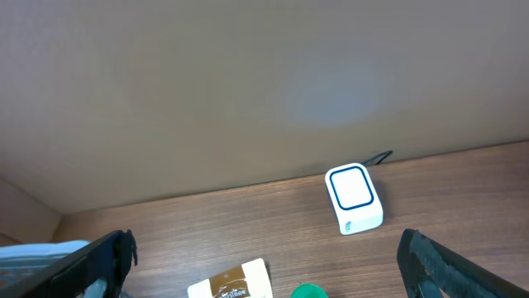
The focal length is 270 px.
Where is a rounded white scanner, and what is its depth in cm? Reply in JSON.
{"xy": [357, 205], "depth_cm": 53.1}
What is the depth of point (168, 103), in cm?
52.6
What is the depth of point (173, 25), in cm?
41.8
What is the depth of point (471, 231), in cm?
51.3
